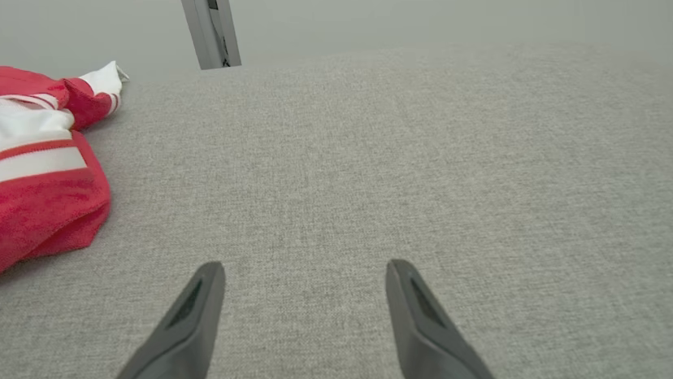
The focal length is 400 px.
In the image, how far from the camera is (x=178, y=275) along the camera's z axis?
0.16m

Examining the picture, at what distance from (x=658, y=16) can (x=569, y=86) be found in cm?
58.1

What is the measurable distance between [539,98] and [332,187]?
0.541 ft

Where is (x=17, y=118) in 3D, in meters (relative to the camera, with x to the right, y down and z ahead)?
(-0.142, -0.032, 0.169)

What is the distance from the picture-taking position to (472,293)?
15.4 cm

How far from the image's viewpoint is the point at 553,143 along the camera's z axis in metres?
0.23

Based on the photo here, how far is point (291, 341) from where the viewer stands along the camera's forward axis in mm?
136

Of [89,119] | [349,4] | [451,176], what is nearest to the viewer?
[451,176]

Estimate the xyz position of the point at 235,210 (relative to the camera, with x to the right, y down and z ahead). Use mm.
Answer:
(-49, 10, 191)

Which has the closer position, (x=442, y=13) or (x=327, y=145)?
(x=327, y=145)

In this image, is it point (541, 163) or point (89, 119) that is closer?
point (541, 163)

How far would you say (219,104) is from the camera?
0.29 m

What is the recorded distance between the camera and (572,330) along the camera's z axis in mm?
143

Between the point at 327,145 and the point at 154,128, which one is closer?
the point at 327,145

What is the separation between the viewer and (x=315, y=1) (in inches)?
24.91

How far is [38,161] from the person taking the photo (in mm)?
155

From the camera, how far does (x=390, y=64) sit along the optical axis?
0.34 m

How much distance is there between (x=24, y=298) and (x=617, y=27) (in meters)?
0.86

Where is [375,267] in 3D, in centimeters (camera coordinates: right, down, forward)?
(1.6, 3.2, 16.3)

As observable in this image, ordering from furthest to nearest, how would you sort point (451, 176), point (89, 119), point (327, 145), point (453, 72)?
point (453, 72)
point (89, 119)
point (327, 145)
point (451, 176)

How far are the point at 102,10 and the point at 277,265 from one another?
603mm

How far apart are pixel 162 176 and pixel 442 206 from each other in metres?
0.15

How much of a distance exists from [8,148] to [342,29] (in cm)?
57.7
